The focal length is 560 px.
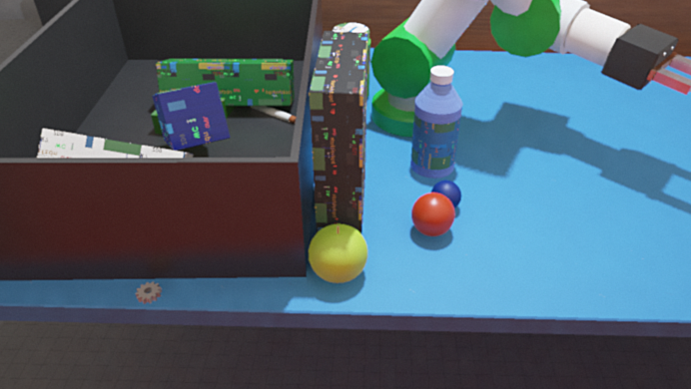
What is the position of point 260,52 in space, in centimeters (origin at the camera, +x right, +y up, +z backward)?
(-17.1, 28.7, -112.3)

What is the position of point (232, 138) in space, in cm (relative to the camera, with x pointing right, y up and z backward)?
(-18.3, 9.2, -90.9)

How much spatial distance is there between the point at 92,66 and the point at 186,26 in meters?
0.199

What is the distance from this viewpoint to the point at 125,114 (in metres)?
0.969

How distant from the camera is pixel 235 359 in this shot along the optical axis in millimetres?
1331

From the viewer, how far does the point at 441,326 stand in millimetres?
638

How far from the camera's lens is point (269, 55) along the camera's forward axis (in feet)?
3.696

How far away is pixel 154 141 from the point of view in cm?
90.3

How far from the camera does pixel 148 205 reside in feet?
1.983

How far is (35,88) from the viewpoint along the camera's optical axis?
0.808 m

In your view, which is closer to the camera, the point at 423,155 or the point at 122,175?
the point at 122,175

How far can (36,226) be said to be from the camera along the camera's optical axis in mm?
623

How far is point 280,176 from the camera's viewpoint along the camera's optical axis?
0.579 meters

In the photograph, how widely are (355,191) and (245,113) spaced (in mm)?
398

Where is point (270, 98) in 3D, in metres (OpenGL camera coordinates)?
(-0.126, 0.162, -0.938)

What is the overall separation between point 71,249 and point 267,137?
357 mm

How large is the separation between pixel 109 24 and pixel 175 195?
61.0cm

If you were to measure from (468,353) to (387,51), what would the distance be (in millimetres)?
807

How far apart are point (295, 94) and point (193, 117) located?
368mm
